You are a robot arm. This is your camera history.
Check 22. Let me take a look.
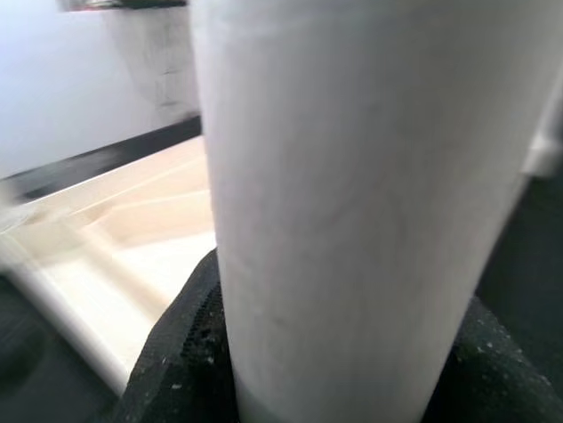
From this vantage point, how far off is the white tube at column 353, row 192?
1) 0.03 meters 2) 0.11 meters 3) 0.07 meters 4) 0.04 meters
4)
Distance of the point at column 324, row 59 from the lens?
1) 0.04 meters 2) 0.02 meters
1)
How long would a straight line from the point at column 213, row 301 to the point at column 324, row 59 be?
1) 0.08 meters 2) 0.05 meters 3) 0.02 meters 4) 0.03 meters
2)
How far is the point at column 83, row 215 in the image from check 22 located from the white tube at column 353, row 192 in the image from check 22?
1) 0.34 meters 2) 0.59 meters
1)
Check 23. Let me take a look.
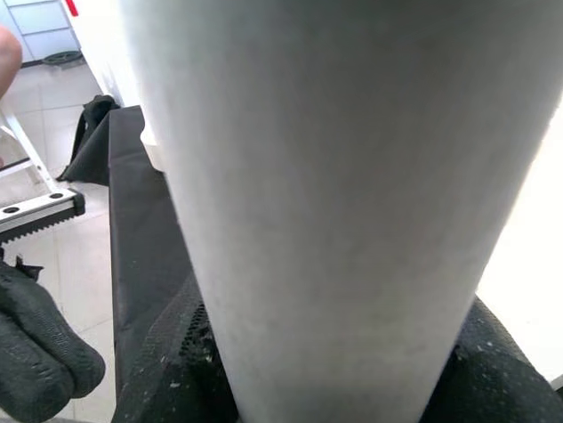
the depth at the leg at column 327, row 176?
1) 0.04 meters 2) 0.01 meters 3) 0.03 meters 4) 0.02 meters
1)
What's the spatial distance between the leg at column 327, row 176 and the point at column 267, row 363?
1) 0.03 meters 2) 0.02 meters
1)
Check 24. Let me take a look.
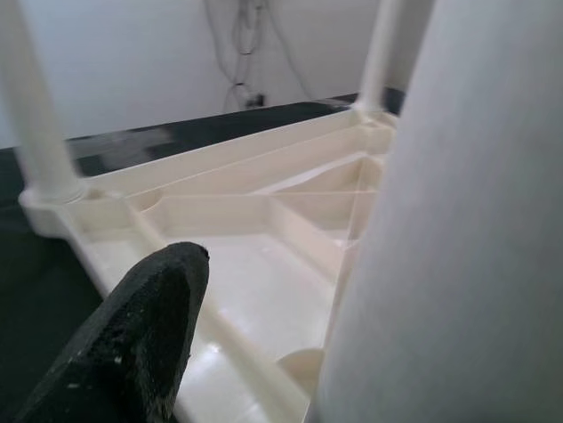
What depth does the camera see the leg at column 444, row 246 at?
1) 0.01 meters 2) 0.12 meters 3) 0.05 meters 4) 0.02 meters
3)
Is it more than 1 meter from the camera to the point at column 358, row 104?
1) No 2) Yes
1)
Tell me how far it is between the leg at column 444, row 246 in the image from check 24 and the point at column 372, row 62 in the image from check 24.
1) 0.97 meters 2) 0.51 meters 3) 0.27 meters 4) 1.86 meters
2)
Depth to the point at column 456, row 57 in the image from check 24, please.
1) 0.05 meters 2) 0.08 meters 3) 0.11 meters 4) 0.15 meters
2)
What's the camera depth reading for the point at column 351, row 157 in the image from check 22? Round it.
0.04 meters.
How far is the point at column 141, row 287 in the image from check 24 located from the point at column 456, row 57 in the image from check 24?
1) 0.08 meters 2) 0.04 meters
1)
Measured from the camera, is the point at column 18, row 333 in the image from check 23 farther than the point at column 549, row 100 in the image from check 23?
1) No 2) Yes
2)
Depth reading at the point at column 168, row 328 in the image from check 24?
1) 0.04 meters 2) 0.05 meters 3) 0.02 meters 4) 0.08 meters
4)
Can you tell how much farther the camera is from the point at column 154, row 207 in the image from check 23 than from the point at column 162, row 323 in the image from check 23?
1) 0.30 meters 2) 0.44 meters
1)
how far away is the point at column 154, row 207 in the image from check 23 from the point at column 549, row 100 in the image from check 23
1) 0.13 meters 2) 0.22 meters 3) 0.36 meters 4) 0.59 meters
3)
